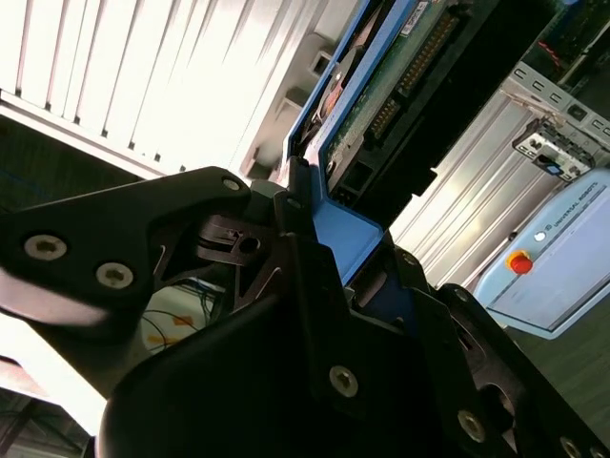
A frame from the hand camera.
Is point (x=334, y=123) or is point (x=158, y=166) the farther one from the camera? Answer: Point (x=158, y=166).
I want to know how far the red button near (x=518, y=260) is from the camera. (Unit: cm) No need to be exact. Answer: 58 centimetres.
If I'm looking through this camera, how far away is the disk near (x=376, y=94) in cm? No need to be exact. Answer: 13 centimetres.
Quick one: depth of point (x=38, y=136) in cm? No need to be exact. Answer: 142 centimetres.
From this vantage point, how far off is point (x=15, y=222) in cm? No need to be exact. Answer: 7 centimetres.
